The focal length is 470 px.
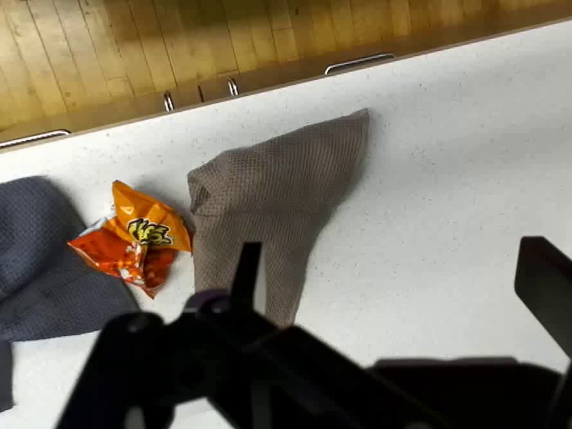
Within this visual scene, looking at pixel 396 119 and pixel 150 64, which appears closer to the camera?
pixel 396 119

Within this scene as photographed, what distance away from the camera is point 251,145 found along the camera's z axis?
0.513 meters

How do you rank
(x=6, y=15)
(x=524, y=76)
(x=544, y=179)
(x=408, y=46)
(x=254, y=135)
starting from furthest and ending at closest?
(x=408, y=46) > (x=6, y=15) > (x=544, y=179) > (x=524, y=76) > (x=254, y=135)

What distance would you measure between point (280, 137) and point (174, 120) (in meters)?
0.112

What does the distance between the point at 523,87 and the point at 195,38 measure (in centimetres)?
91.4

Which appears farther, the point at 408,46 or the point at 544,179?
the point at 408,46

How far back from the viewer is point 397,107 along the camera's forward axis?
0.528 metres

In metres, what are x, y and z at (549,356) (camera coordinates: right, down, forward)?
(0.405, 0.218, 0.711)

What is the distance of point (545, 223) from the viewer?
0.623 metres

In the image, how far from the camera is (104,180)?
1.628ft

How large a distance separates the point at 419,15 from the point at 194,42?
0.641 m

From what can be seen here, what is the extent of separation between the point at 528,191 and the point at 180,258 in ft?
1.465

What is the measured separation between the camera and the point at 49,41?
3.858 ft

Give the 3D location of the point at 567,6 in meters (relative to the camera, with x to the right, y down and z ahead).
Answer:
(0.855, -0.632, 1.386)

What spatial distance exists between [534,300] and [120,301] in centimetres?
47.0

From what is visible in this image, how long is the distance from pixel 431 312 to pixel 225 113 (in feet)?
1.257

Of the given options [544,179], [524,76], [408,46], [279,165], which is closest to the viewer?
[279,165]

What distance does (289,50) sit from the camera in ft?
4.228

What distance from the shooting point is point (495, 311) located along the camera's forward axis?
0.658m

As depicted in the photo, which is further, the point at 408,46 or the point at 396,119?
the point at 408,46

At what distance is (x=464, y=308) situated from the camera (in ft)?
2.118

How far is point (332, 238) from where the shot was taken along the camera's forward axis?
1.870 ft

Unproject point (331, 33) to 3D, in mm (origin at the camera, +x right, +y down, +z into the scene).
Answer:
(128, -504, 1296)
